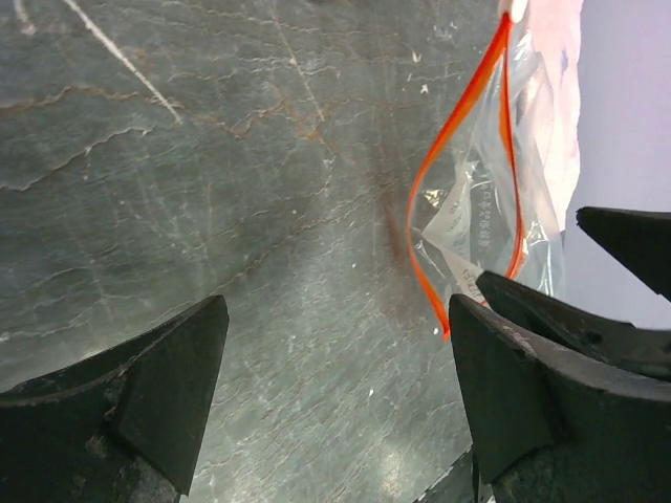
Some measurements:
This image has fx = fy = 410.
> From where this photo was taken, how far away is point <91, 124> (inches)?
~5.7 inches
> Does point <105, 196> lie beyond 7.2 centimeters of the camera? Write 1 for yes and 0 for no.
1
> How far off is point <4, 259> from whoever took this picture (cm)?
~13.0 centimeters
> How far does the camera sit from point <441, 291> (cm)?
~36.1 centimeters
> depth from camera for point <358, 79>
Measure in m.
~0.256 meters
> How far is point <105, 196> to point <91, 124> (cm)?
~2.6 centimeters
